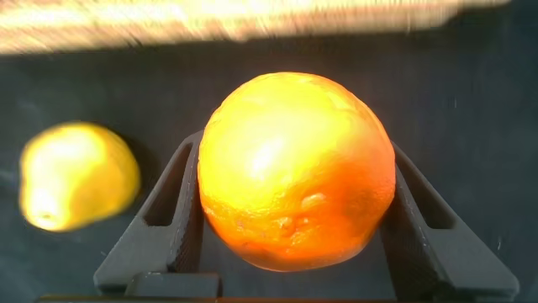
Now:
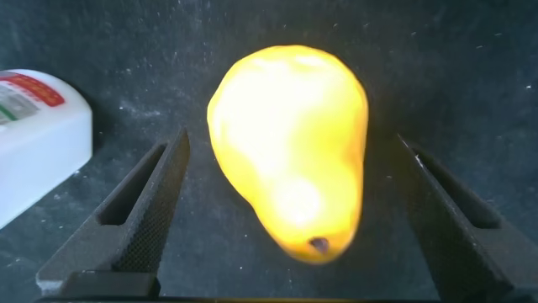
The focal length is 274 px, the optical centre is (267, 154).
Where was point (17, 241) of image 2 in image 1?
out of view
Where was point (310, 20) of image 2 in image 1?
[103, 111]
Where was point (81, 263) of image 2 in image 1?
on the gripper
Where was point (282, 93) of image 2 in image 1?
[46, 150]
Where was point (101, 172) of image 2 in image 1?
out of view
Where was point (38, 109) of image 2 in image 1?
out of view
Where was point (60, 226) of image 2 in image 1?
out of view
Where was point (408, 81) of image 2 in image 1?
[170, 133]
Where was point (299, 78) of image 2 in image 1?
[56, 142]
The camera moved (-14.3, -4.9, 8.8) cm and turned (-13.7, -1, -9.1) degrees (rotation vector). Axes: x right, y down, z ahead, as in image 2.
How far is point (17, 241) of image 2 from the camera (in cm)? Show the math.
In image 1: out of view, so can't triangulate
Estimated depth ≈ 18.3 cm
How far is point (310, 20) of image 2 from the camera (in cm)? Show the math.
In image 1: (103, 111)
Lens distortion: small
Without the rotation = (103, 111) rotated by (13.7, 1, 9.1) degrees = (111, 13)
Parallax in x = 111 − 310 = -199 px
Pixels from centre = 111 − 267 = -156 px
Depth = (focal length × move right − pixels from centre × move ahead) ÷ parallax = (274 × (-14.3) − (-156) × 8.8) ÷ (-199) = (-3918.2 − (-1372.8)) ÷ (-199) = -2545.4 ÷ (-199) = 12.8 cm
